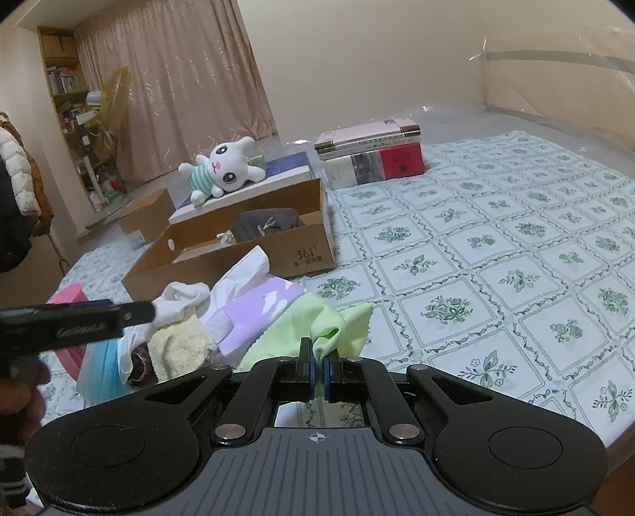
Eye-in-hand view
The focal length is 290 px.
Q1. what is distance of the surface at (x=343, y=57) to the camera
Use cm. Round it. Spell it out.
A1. One hundred eighteen centimetres

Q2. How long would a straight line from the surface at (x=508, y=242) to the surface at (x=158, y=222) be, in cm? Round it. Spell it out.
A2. Seventy-seven centimetres

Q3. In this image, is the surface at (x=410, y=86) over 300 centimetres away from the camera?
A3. No

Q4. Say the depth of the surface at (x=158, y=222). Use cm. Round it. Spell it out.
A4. Seventy centimetres

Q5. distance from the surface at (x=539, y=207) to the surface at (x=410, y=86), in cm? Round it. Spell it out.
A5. One hundred twenty-six centimetres

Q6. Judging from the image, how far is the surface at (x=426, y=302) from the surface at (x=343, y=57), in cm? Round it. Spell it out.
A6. One hundred forty-one centimetres

